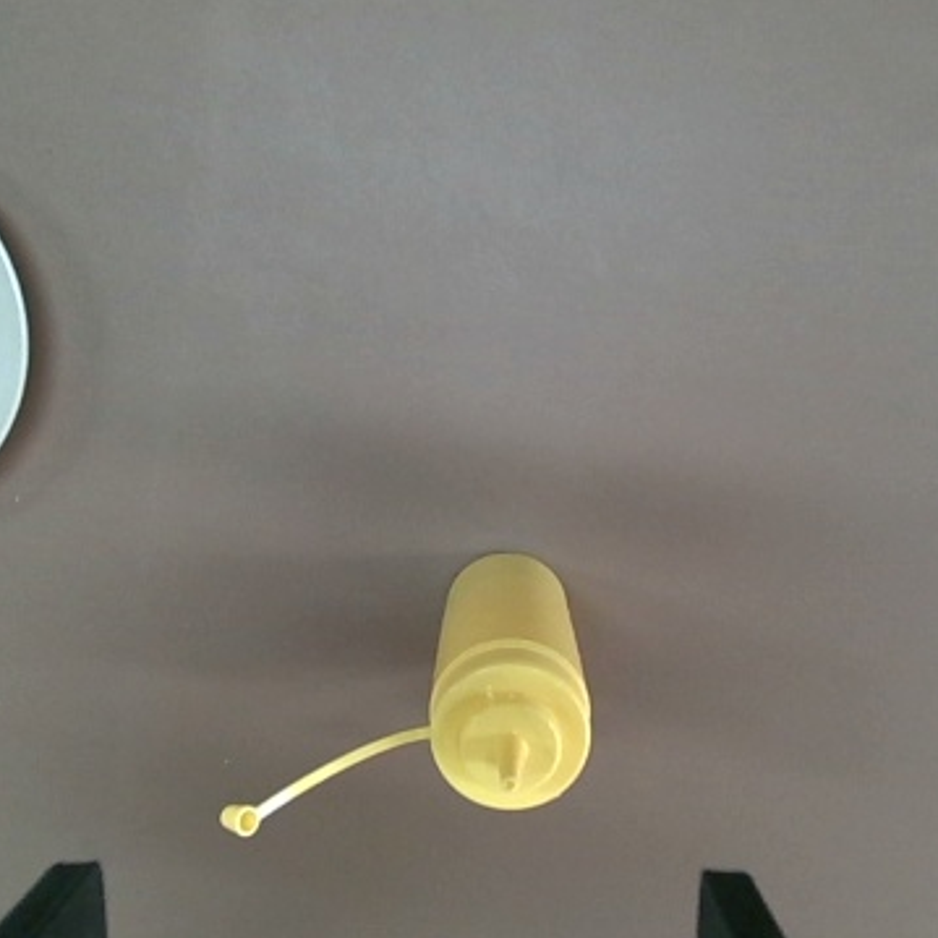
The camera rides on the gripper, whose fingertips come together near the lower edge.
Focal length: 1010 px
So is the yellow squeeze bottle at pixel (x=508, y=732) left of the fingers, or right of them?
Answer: Confirmed: right.
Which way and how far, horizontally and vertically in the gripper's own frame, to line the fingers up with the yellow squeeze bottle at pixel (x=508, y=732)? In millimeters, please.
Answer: Shift 24mm right and 42mm down.
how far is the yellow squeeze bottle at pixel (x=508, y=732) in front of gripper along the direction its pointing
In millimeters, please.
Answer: The yellow squeeze bottle at pixel (x=508, y=732): 210mm.
